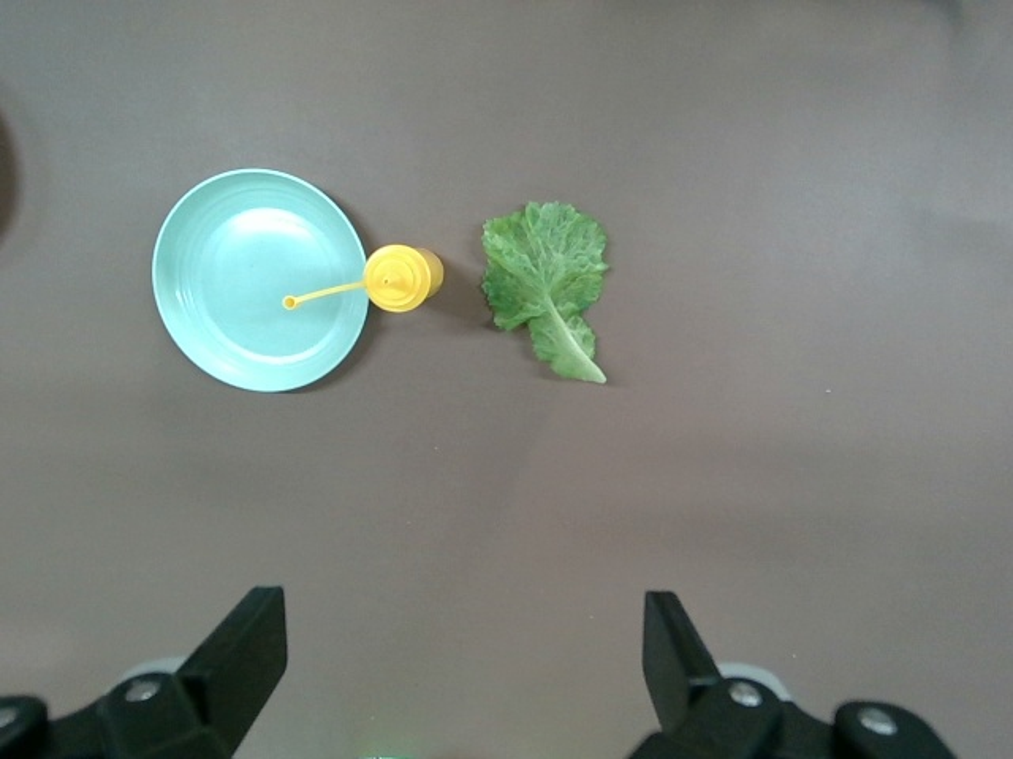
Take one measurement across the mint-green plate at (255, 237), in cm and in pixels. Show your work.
Real size: about 19.9 cm
Edge pixels: (260, 169), (260, 389)
Size in the image = 389 - 169 = 220 px
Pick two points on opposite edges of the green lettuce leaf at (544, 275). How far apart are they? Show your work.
Real size: about 13.9 cm
Edge pixels: (543, 359), (545, 204)
Size in the image = sqrt((545 - 543)^2 + (359 - 204)^2) = 155 px
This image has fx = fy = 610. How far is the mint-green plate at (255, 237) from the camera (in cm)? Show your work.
Depth = focal length * real size / size in the image = 610 * 19.9 / 220 = 55.2 cm
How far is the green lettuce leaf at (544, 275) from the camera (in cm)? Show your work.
Depth = focal length * real size / size in the image = 610 * 13.9 / 155 = 54.7 cm
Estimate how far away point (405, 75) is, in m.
0.539
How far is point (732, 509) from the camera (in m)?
0.602
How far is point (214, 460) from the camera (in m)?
0.608
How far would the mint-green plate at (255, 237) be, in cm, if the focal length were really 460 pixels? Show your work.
Depth = focal length * real size / size in the image = 460 * 19.9 / 220 = 41.6 cm
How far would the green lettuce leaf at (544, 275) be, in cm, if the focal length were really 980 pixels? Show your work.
Depth = focal length * real size / size in the image = 980 * 13.9 / 155 = 87.9 cm
